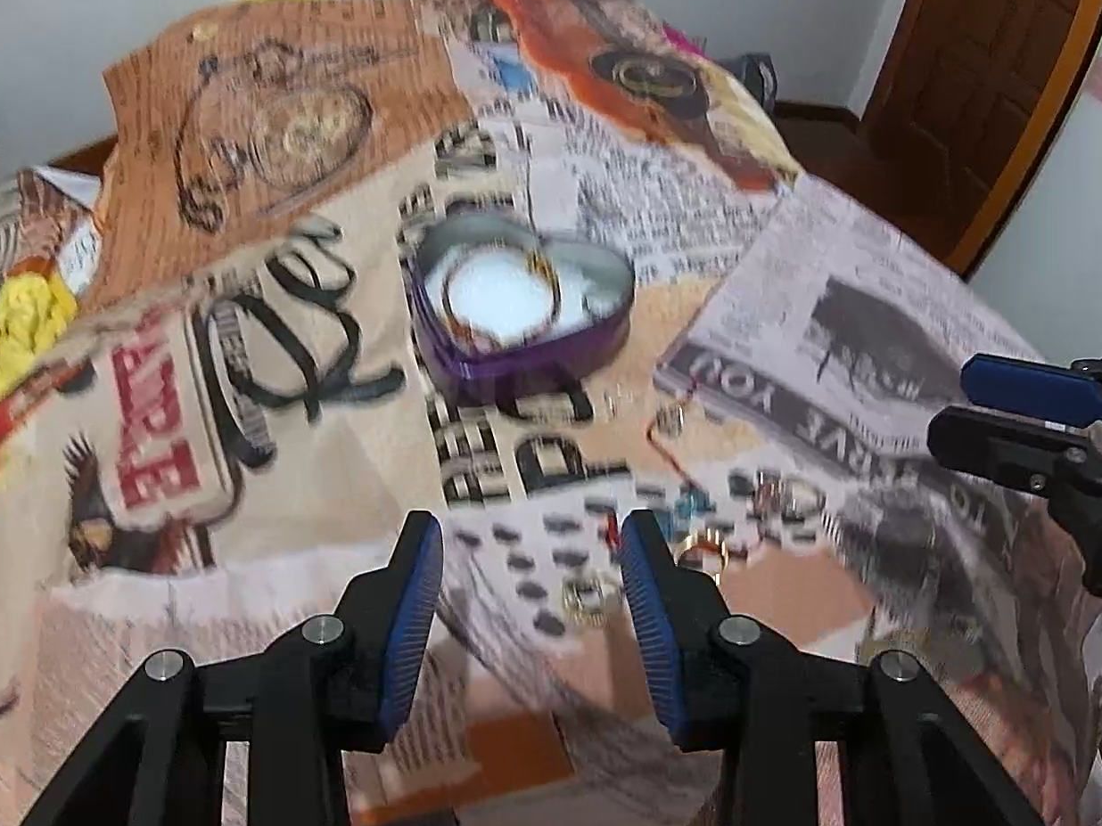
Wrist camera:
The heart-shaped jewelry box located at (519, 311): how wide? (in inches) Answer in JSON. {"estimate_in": 3.9}
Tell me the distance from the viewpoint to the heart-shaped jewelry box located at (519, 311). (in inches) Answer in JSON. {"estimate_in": 9.3}
